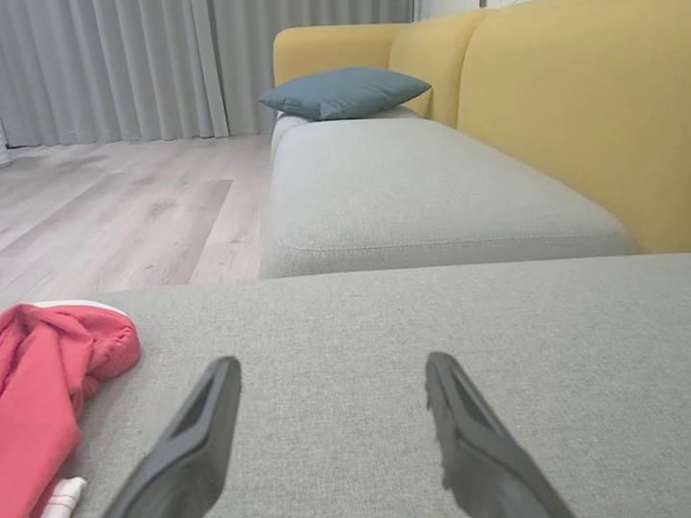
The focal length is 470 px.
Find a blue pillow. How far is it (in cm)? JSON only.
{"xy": [354, 92], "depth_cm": 162.3}
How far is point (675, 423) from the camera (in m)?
0.27
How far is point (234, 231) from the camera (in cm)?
172.6
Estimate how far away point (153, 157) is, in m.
2.95
